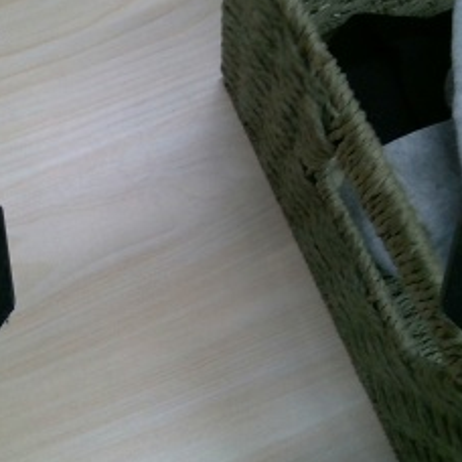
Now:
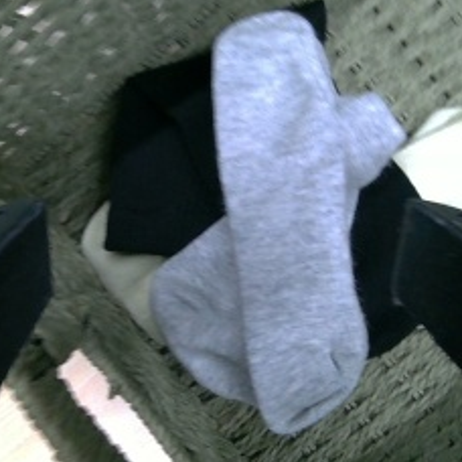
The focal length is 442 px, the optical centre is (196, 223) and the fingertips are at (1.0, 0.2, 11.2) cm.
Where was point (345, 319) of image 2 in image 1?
out of view
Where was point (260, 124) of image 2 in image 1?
out of view
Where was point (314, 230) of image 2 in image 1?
out of view
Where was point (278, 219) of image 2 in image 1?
out of view
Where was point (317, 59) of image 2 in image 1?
out of view
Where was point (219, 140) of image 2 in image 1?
[456, 53]
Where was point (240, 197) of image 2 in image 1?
out of view
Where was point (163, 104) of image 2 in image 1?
[385, 37]
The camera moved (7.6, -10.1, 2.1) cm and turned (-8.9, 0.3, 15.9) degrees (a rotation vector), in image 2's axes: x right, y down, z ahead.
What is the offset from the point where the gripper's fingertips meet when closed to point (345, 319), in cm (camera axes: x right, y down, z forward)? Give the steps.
In image 1: out of view, so can't triangulate
Estimated depth ≈ 13.8 cm
Right of the camera = (x − centre x) × depth / focal length = (345 − 196) × 13.8 / 442 = 4.7 cm
Down from the camera = (y − centre y) × depth / focal length = (319 − 223) × 13.8 / 442 = 3.0 cm
Offset = (right, down, depth) − fingertips = (4.7, 3.0, 13.8) − (1.0, 0.2, 11.2) = (3.7, 2.8, 2.6) cm
If I closed now, would that point be between the fingertips? no
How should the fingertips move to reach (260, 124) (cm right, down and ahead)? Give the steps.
In image 1: out of view, so can't triangulate
Estimated depth ≈ 15.2 cm
Right of the camera = (x − centre x) × depth / focal length = (260 − 196) × 15.2 / 442 = 2.2 cm
Down from the camera = (y − centre y) × depth / focal length = (124 − 223) × 15.2 / 442 = -3.4 cm
Offset = (right, down, depth) − fingertips = (2.2, -3.4, 15.2) − (1.0, 0.2, 11.2) = (1.2, -3.6, 4.0) cm
If I closed now, would that point be between the fingertips? no
